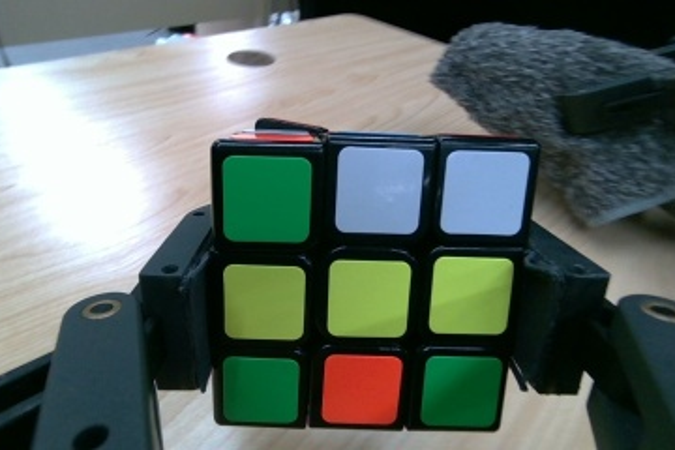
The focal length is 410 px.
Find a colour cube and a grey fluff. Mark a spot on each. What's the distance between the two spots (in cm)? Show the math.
Colour cube: at (372, 222), depth ≈ 8.0 cm
Grey fluff: at (625, 171), depth ≈ 21.9 cm
Offset across the image ≈ 16.3 cm
Depth offset = 21.9 - 8.0 = 13.9 cm
Total distance = sqrt(offset across the image^2 + depth offset^2) = sqrt(16.3^2 + 13.9^2) = 21.4 cm
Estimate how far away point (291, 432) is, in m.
0.141
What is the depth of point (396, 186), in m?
0.078
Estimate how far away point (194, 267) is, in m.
0.077
